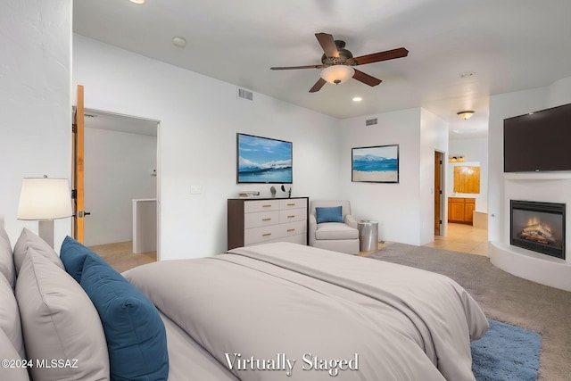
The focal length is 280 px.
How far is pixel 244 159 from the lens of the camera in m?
4.42

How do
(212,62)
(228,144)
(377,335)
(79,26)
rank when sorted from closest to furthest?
(377,335)
(79,26)
(212,62)
(228,144)

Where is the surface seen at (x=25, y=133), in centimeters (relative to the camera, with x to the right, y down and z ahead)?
(-182, -40, 194)

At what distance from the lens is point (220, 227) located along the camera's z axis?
4117 mm

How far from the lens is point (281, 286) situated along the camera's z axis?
4.40ft

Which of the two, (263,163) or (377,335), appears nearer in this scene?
(377,335)

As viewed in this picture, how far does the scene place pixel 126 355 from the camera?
2.65ft

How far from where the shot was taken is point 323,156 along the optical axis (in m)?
6.02

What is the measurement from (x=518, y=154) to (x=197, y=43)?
4.47 metres

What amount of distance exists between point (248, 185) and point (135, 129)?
9.65ft

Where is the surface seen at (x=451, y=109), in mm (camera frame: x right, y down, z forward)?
(3207, -1573, 5379)

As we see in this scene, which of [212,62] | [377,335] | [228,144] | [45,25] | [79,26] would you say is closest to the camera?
[377,335]

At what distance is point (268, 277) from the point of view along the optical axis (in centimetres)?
151

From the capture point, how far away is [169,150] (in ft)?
11.6

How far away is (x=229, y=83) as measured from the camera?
4.17 metres

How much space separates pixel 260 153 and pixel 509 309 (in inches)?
145

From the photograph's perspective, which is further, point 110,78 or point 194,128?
point 194,128

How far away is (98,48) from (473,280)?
507 centimetres

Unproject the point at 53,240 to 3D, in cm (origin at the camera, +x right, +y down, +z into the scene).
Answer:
(-158, 34, 188)

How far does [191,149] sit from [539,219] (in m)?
4.70

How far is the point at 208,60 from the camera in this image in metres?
3.40

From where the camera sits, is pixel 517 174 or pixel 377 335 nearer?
pixel 377 335

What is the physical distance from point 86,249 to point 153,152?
5595 mm
